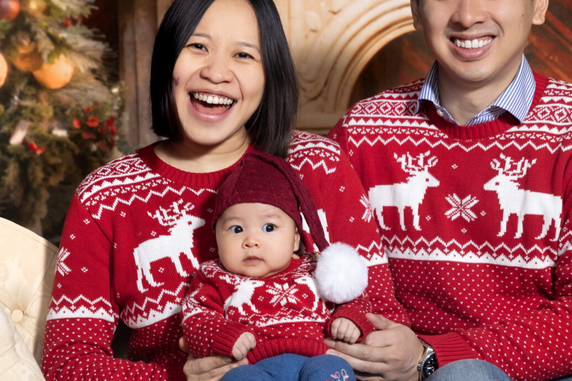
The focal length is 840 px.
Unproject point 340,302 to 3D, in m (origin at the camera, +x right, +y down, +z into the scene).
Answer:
(0.10, 0.20, 1.50)

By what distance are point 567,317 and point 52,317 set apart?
3.17 ft

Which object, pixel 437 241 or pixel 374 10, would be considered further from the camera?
pixel 374 10

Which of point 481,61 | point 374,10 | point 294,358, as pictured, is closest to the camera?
point 294,358

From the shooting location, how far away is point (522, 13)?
1.74 meters

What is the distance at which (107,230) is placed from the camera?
1671 mm

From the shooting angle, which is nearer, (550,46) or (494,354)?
(494,354)

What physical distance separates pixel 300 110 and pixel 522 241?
150 centimetres

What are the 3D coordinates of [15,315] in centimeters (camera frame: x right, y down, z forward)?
(-58, 27, 183)

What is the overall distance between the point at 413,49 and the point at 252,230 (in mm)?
2032

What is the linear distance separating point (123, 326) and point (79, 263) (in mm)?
234

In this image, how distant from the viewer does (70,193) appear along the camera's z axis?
3175mm

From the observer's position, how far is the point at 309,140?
1.80 metres

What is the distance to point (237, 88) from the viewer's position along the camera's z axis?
1670 millimetres

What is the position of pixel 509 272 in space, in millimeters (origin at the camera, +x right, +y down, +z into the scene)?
(446, 164, 1684)

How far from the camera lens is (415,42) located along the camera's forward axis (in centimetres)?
334

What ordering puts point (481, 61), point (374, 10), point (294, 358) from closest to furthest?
1. point (294, 358)
2. point (481, 61)
3. point (374, 10)

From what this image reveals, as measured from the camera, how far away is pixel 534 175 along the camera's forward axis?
1.67 meters

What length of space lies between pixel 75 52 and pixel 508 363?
2.17 m

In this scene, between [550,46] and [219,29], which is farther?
[550,46]

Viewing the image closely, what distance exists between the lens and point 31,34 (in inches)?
124

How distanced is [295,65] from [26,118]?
3.37ft

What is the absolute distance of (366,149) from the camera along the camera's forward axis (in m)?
1.83
